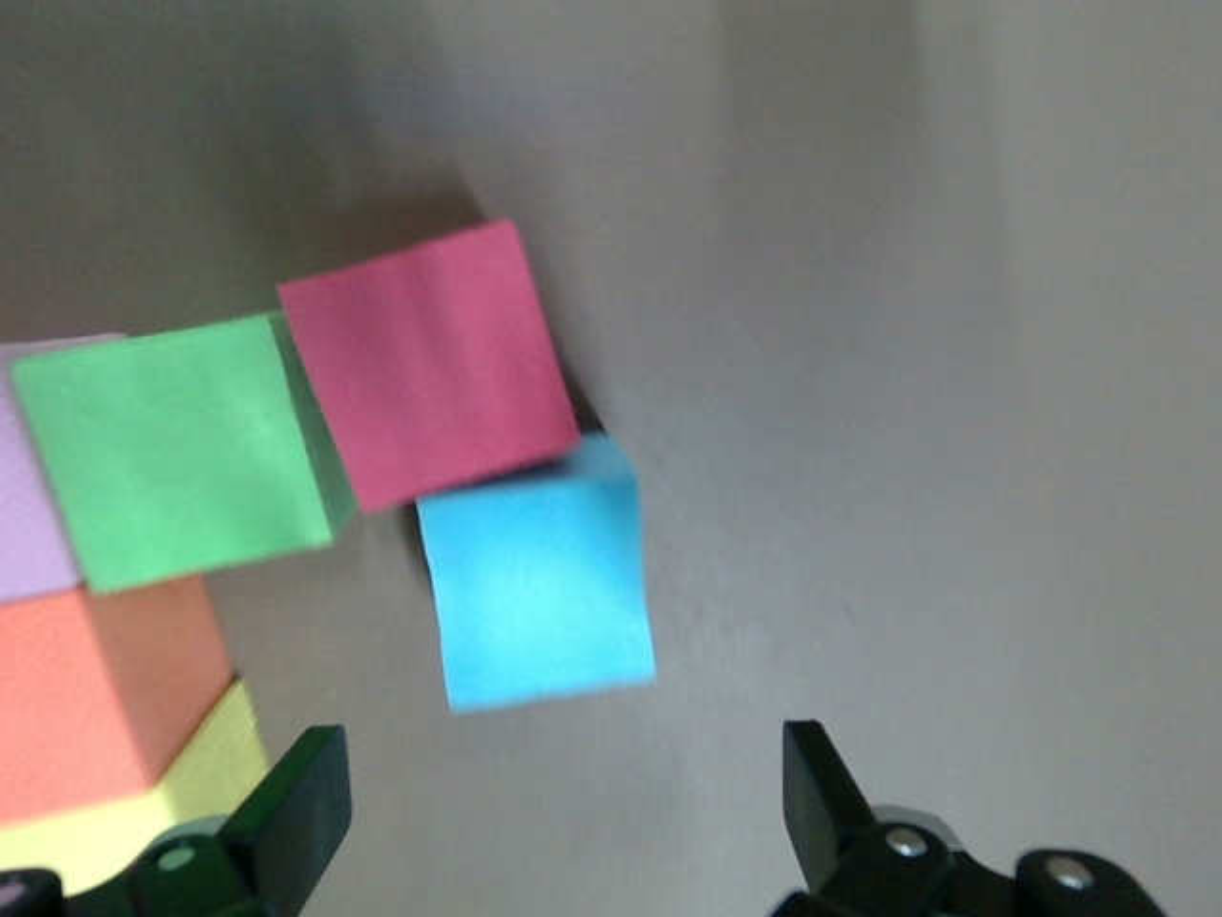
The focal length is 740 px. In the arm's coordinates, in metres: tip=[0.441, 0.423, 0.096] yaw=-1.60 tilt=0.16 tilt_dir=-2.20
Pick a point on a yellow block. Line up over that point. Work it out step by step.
Yellow block: at (90, 841)
Going straight down, the gripper lands at: (555, 655)
Offset right in the picture ≈ -0.121 m
Offset up in the picture ≈ -0.040 m
Picture right, in the arm's axes = (cos(yaw), sin(yaw)) = (cos(-1.60), sin(-1.60)) = (-0.029, -1.000)
Picture up, in the arm's axes = (-sin(yaw), cos(yaw)) = (1.000, -0.029)
Move = offset right × picture right + offset up × picture up = -0.121 × (-0.029, -1.000) + (-0.040) × (1.000, -0.029) = (-0.036, 0.122) m
New position = tip + move = (0.441, 0.423) + (-0.036, 0.122) = (0.405, 0.545) m
Length of the move = √((-0.036)² + 0.122²) = 0.127 m
Lined up before the move (within 0.02 m)? 0.127 ≥ 0.02, so no
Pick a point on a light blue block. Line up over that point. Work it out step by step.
Light blue block: at (537, 568)
Going straight down, the gripper lands at: (555, 655)
Offset right in the picture ≈ -0.004 m
Offset up in the picture ≈ 0.026 m
Picture right, in the arm's axes = (cos(yaw), sin(yaw)) = (cos(-1.60), sin(-1.60)) = (-0.029, -1.000)
Picture up, in the arm's axes = (-sin(yaw), cos(yaw)) = (1.000, -0.029)
Move = offset right × picture right + offset up × picture up = -0.004 × (-0.029, -1.000) + 0.026 × (1.000, -0.029) = (0.026, 0.003) m
New position = tip + move = (0.441, 0.423) + (0.026, 0.003) = (0.467, 0.426) m
Length of the move = √(0.026² + 0.003²) = 0.026 m
Lined up before the move (within 0.02 m)? 0.026 ≥ 0.02, so no
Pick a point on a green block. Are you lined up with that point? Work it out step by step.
Green block: at (184, 444)
Going straight down, the gripper lands at: (555, 655)
Offset right in the picture ≈ -0.085 m
Offset up in the picture ≈ 0.063 m
Picture right, in the arm's axes = (cos(yaw), sin(yaw)) = (cos(-1.60), sin(-1.60)) = (-0.029, -1.000)
Picture up, in the arm's axes = (-sin(yaw), cos(yaw)) = (1.000, -0.029)
Move = offset right × picture right + offset up × picture up = -0.085 × (-0.029, -1.000) + 0.063 × (1.000, -0.029) = (0.065, 0.083) m
New position = tip + move = (0.441, 0.423) + (0.065, 0.083) = (0.506, 0.506) m
Length of the move = √(0.065² + 0.083²) = 0.105 m
Lined up (within 0.02 m)? 0.105 ≥ 0.02, so no
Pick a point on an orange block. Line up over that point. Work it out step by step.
Orange block: at (111, 677)
Going straight down, the gripper lands at: (555, 655)
Offset right in the picture ≈ -0.110 m
Offset up in the picture ≈ 0.004 m
Picture right, in the arm's axes = (cos(yaw), sin(yaw)) = (cos(-1.60), sin(-1.60)) = (-0.029, -1.000)
Picture up, in the arm's axes = (-sin(yaw), cos(yaw)) = (1.000, -0.029)
Move = offset right × picture right + offset up × picture up = -0.110 × (-0.029, -1.000) + 0.004 × (1.000, -0.029) = (0.007, 0.110) m
New position = tip + move = (0.441, 0.423) + (0.007, 0.110) = (0.448, 0.533) m
Length of the move = √(0.007² + 0.110²) = 0.110 m
Lined up before the move (within 0.02 m)? 0.110 ≥ 0.02, so no
